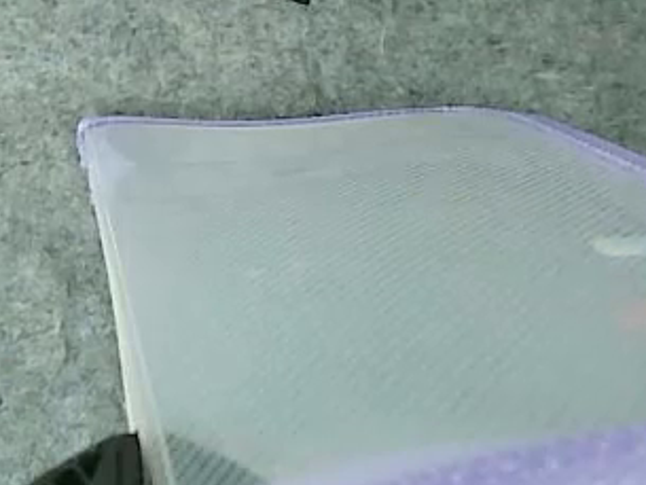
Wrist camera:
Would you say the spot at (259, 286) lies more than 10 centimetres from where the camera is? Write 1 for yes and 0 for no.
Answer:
1
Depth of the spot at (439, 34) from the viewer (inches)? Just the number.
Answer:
11.8
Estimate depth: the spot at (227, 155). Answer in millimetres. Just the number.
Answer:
243
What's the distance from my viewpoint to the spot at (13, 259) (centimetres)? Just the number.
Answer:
27.4
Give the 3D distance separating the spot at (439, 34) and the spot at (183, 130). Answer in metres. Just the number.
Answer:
0.086
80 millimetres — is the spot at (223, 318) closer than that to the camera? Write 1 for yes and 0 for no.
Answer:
0
